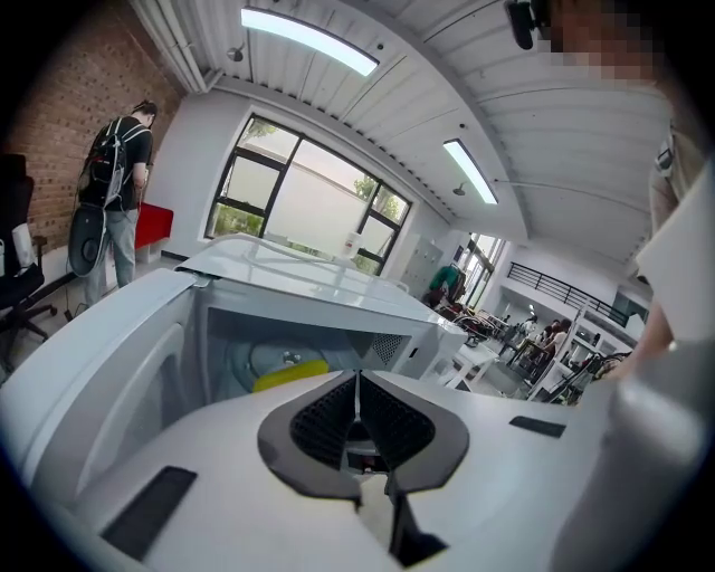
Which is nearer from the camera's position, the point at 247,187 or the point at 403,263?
the point at 247,187

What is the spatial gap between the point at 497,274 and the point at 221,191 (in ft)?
28.015

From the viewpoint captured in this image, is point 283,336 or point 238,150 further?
point 238,150

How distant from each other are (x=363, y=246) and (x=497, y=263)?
5.906m

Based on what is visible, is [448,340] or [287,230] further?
[287,230]

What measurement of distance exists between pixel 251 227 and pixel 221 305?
10.157 ft

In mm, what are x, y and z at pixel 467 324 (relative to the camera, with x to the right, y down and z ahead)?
(1048, 335, 1417)

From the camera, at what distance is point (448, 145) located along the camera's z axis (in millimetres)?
1328

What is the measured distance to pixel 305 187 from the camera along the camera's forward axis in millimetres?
2625

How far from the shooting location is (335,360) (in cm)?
40.3

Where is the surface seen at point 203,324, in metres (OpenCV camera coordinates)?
(-0.140, 0.033, 0.123)

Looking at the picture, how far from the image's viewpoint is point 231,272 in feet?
0.437

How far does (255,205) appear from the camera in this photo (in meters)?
2.401

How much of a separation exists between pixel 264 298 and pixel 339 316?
0.263ft

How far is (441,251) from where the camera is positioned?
3512mm

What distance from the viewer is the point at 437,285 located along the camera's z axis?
4345 mm

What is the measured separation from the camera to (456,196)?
9.341ft

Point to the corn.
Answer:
(291, 374)
